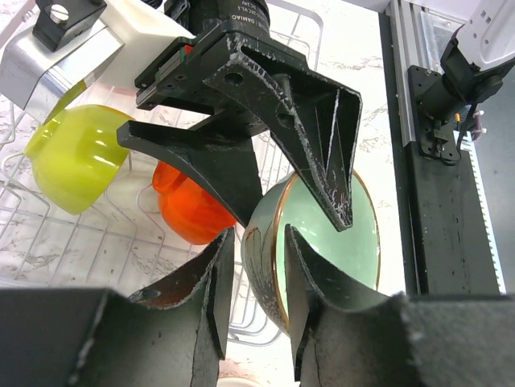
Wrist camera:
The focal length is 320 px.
So in this shot, is the lime green bowl at pixel (76, 155) right or left of the orange bowl at pixel (191, 213)? left
Would the gripper fingertips overshoot the lime green bowl at pixel (76, 155) given a forward move of 5 centimetres? Write 1 for yes and 0 for no. 0
Would 7 centimetres of travel straight ahead put the fingertips further forward than the orange bowl at pixel (191, 213)? Write 1 for yes and 0 for no. 0
